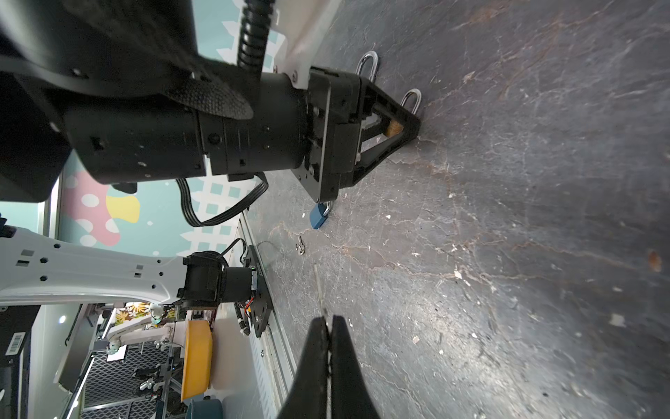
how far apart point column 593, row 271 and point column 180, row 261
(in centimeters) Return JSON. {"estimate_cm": 45.2}
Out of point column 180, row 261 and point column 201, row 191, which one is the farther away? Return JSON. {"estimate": "point column 201, row 191"}
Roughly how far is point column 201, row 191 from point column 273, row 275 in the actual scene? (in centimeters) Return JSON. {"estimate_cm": 39.9}
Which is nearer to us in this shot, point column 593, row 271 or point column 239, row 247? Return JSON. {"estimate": "point column 593, row 271"}
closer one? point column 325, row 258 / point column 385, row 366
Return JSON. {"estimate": "point column 385, row 366"}
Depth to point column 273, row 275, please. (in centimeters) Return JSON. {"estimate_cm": 42.0}
